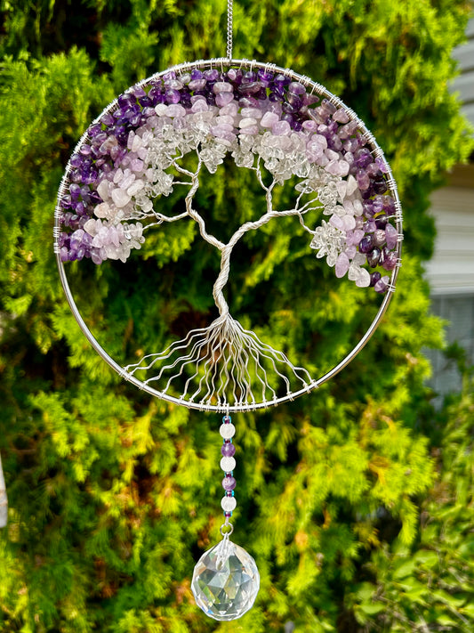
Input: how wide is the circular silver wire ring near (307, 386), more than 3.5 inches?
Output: Yes
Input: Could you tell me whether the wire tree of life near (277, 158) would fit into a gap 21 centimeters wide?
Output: Yes
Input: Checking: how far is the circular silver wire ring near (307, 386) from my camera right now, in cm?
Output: 32.8 centimeters
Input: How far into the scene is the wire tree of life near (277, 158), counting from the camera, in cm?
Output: 31.0 centimeters
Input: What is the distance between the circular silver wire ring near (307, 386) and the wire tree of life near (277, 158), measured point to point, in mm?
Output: 103 millimeters
